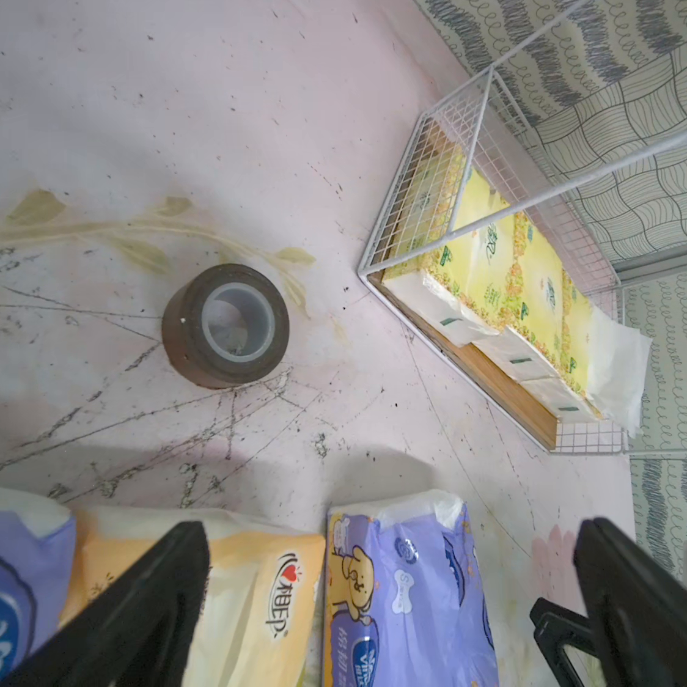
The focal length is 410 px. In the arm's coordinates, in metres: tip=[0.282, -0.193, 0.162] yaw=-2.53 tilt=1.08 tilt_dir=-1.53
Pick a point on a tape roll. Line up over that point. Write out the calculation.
Tape roll: at (225, 324)
Going straight down, the gripper lands at: (169, 514)
Error right in the image ≈ 0.002 m
Error up in the image ≈ 0.080 m
Image right, in the arm's axes = (cos(yaw), sin(yaw)) = (cos(-2.53), sin(-2.53)) = (-0.819, -0.574)
Image up, in the arm's axes = (-sin(yaw), cos(yaw)) = (0.574, -0.819)
Move = error right * image right + error up * image up = 0.002 * (-0.819, -0.574) + 0.080 * (0.574, -0.819) = (0.044, -0.067) m
New position = tip + move = (0.282, -0.193) + (0.044, -0.067) = (0.326, -0.260) m
Length of the move = sqrt(0.044^2 + (-0.067)^2) = 0.080 m
Lined up before the move (within 0.02 m)? 0.080 >= 0.02, so no
